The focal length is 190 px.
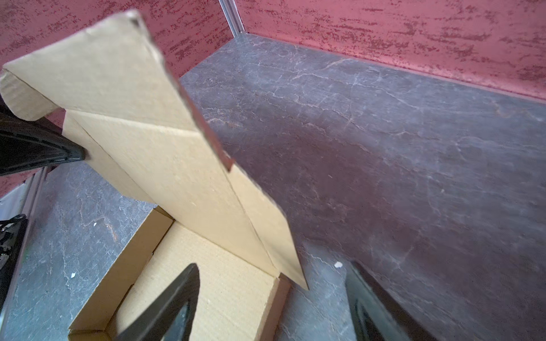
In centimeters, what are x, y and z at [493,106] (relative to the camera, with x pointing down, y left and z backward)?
(-6.6, -26.9, -23.0)

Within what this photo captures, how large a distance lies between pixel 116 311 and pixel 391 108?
0.449m

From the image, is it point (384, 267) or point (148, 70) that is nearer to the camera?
point (148, 70)

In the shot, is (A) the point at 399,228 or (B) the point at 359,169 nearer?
(A) the point at 399,228

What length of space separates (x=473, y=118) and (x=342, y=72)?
0.201 m

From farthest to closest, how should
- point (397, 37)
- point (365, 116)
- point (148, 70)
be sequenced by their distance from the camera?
1. point (397, 37)
2. point (365, 116)
3. point (148, 70)

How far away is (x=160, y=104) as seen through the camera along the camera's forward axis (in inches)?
2.95

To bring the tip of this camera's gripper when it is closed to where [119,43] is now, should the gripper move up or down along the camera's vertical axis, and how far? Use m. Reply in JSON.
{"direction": "up", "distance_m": 0.086}

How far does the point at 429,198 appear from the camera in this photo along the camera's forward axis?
0.200 meters

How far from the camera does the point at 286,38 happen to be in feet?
1.777

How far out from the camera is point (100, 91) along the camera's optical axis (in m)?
0.089

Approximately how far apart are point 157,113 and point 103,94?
0.115ft

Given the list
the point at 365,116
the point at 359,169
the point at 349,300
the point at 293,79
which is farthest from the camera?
the point at 293,79

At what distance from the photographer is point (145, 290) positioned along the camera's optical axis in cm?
24.4

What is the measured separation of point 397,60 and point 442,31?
0.244 feet

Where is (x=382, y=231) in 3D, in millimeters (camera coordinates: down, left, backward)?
(64, -116, -197)

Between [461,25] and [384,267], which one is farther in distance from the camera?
[461,25]

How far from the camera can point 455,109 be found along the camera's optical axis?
244 millimetres

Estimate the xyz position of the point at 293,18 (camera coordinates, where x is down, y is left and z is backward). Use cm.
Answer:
(-33.7, -5.9, -46.9)

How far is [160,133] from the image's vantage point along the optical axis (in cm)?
9.4

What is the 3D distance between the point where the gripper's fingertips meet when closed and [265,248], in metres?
0.066

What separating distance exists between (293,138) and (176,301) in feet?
0.864

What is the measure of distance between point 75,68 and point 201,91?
0.458 m

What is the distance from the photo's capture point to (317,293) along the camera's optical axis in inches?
7.35

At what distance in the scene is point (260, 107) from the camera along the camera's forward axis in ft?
1.260

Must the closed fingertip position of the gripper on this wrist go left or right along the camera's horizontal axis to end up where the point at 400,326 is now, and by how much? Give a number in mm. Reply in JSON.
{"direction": "right", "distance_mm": 41}

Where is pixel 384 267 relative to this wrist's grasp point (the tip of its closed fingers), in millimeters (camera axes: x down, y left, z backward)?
(39, -109, -87)
